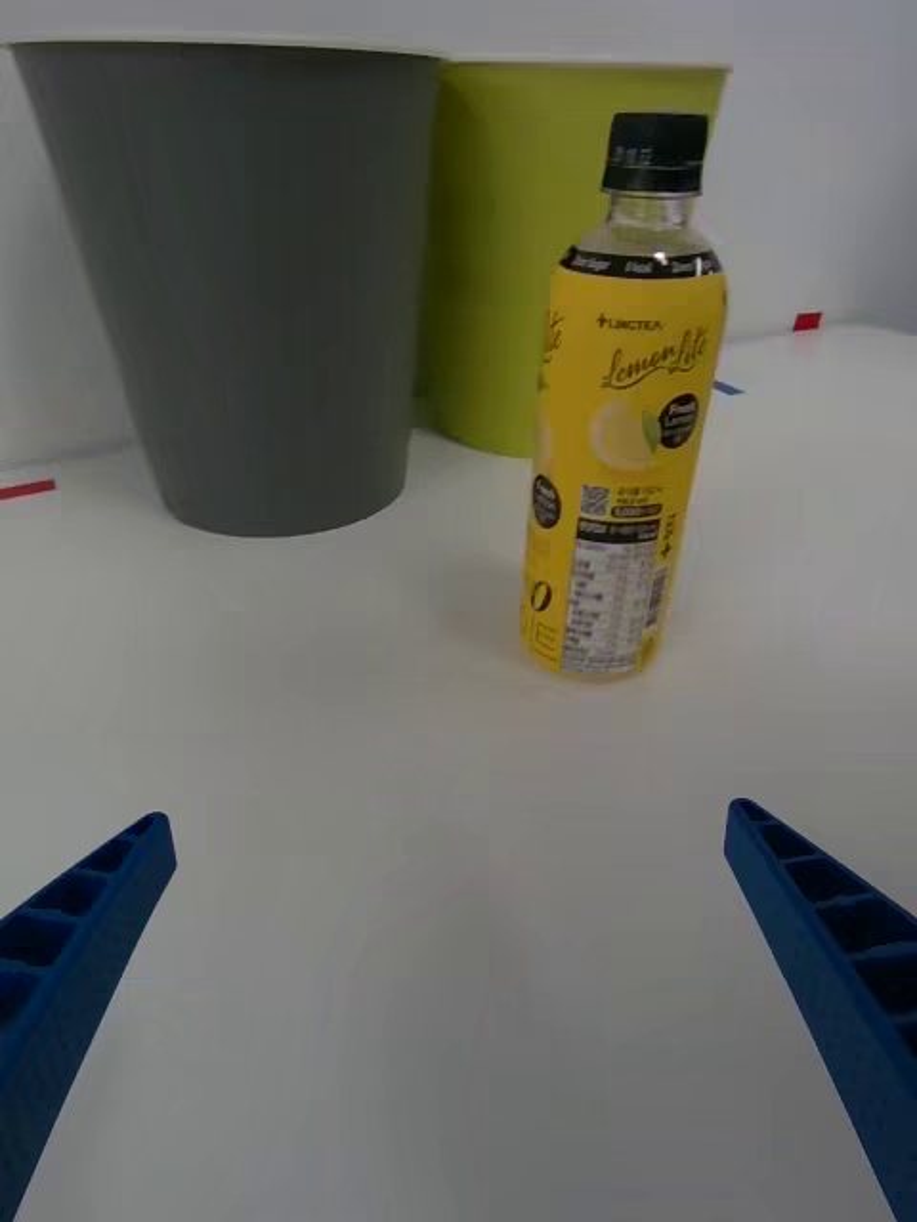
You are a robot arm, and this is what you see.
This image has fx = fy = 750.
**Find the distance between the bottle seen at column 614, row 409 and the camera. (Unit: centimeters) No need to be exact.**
26 centimeters

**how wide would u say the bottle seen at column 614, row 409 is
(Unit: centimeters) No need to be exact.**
6 centimeters

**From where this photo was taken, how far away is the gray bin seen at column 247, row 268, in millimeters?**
340 millimeters

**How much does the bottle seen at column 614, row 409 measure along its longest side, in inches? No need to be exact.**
8 inches

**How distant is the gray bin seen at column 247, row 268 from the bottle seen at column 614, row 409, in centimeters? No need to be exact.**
19 centimeters

